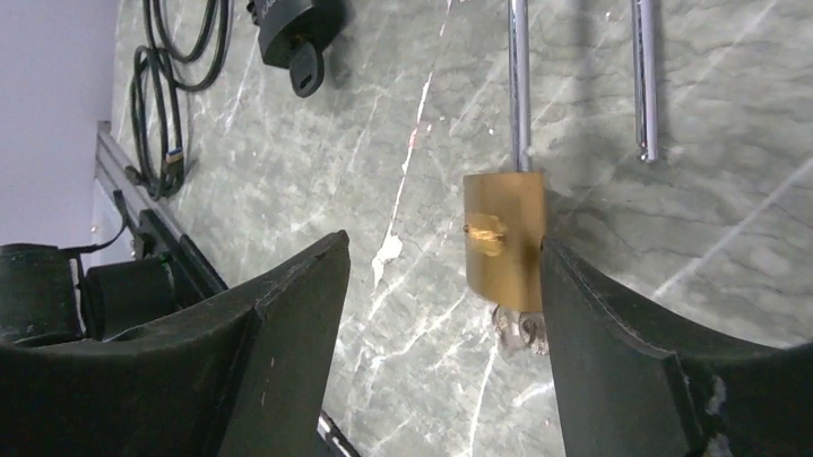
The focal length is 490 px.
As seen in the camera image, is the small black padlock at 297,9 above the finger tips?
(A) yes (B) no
(A) yes
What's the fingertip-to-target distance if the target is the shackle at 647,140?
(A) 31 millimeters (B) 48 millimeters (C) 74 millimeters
(C) 74 millimeters
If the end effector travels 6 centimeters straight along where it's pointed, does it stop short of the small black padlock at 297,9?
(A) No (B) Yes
(B) Yes
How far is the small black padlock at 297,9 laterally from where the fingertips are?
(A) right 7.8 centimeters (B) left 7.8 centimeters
(B) left 7.8 centimeters
